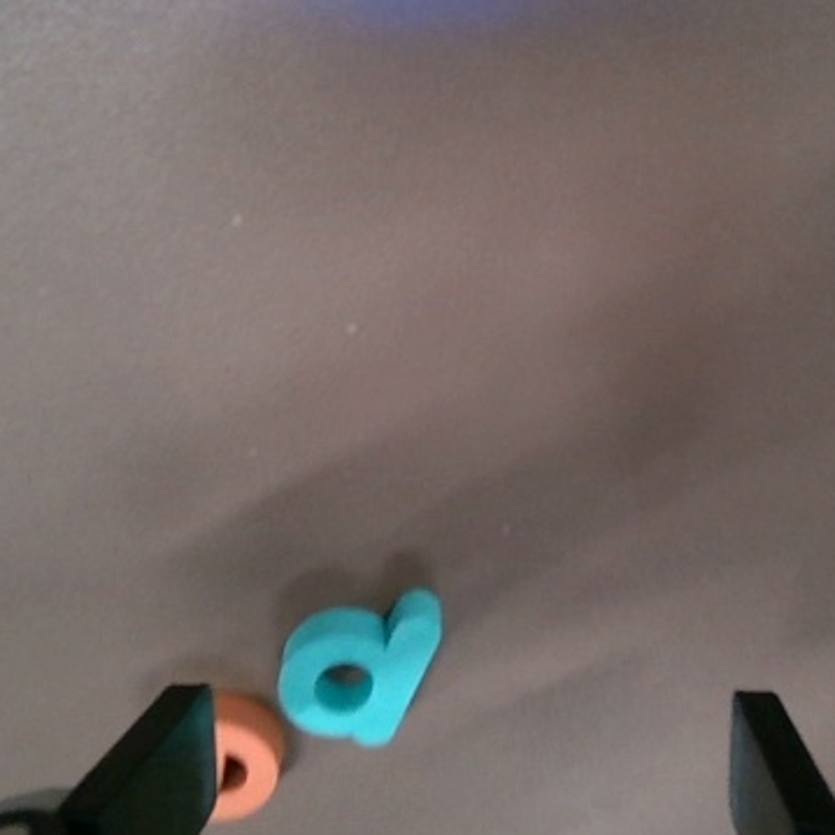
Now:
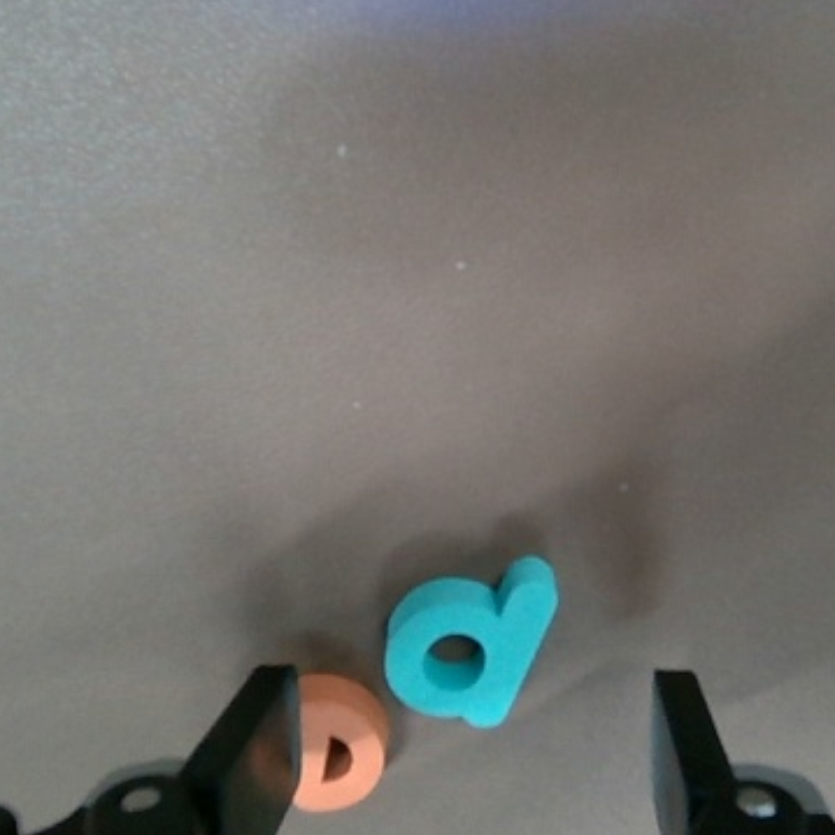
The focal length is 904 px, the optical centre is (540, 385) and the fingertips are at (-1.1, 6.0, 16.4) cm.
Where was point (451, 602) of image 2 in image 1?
[341, 632]
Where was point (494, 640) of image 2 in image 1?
[381, 668]
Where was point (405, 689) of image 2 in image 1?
[298, 711]
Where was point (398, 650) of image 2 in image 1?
[291, 675]
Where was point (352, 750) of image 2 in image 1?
[247, 766]
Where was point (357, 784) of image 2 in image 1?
[252, 796]
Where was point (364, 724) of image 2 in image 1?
[260, 742]
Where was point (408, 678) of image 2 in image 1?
[300, 701]
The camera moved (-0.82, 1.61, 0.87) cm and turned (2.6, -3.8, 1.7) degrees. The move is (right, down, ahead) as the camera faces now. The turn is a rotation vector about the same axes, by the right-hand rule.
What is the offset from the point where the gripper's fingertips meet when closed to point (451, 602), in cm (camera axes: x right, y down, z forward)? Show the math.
In image 1: (341, 632)
Lens distortion: small
Without the rotation = (341, 632) rotated by (-2.6, 3.8, -1.7) degrees = (409, 678)
Parallax in y = 678 - 602 = 76 px
Pixels from centre = 678 - 385 = 293 px
Depth = (focal length * move down - pixels from centre * move ahead) / parallax = (904 * 1.61 - 293 * 0.87) / 76 = (1455.44 - 254.91) / 76 = 1200.53 / 76 = 15.8 cm
Right of the camera = (x - centre x) * depth / focal length = (451 - 540) * 15.8 / 904 = -1.6 cm
Down from the camera = (y - centre y) * depth / focal length = (602 - 385) * 15.8 / 904 = 3.8 cm
From the fingertips = (right, down, depth) - fingertips = (-1.6, 3.8, 15.8) - (-1.1, 6.0, 16.4) = (-0.5, -2.2, -0.6) cm
Would the fingertips close on that exact spot? no
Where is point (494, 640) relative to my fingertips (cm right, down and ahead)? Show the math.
In image 1: (381, 668)
Lens distortion: small
Without the rotation = (381, 668) rotated by (-2.6, 3.8, -1.7) degrees = (449, 715)
Parallax in y = 715 - 640 = 75 px
Pixels from centre = 715 - 385 = 330 px
Depth = (focal length * move down - pixels from centre * move ahead) / parallax = (904 * 1.61 - 330 * 0.87) / 75 = (1455.44 - 287.1) / 75 = 1168.34 / 75 = 15.6 cm
Right of the camera = (x - centre x) * depth / focal length = (494 - 540) * 15.6 / 904 = -0.8 cm
Down from the camera = (y - centre y) * depth / focal length = (640 - 385) * 15.6 / 904 = 4.4 cm
From the fingertips = (right, down, depth) - fingertips = (-0.8, 4.4, 15.6) - (-1.1, 6.0, 16.4) = (0.3, -1.6, -0.8) cm
Would the fingertips close on that exact spot? maybe
